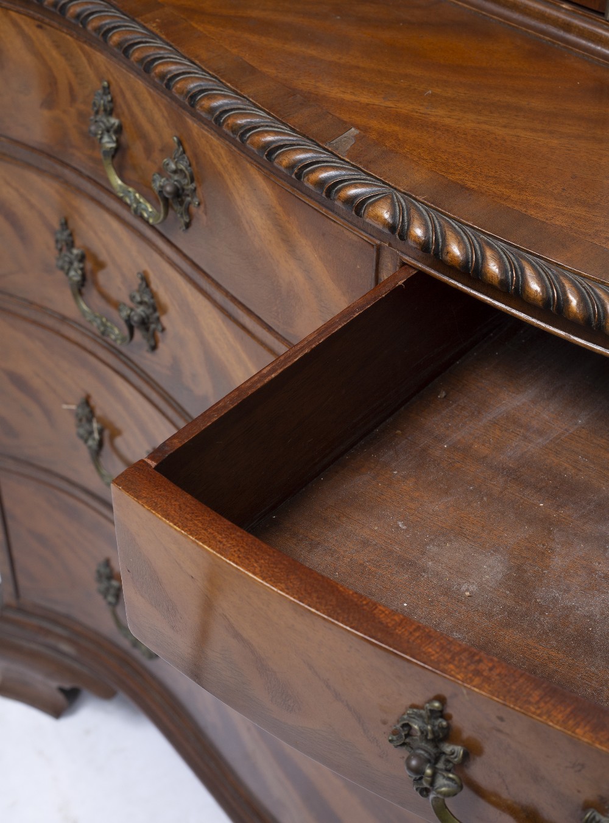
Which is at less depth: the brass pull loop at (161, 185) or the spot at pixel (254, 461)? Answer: I'd say the spot at pixel (254, 461).
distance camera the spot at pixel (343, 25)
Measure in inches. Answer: 36.2 inches from the camera.
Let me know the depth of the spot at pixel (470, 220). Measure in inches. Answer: It's about 29.8 inches away.
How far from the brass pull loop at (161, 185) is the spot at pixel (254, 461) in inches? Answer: I'd say 9.3 inches.
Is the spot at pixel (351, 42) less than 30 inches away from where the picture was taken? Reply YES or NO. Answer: NO
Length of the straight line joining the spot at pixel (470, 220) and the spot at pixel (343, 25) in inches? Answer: That's roughly 8.8 inches.
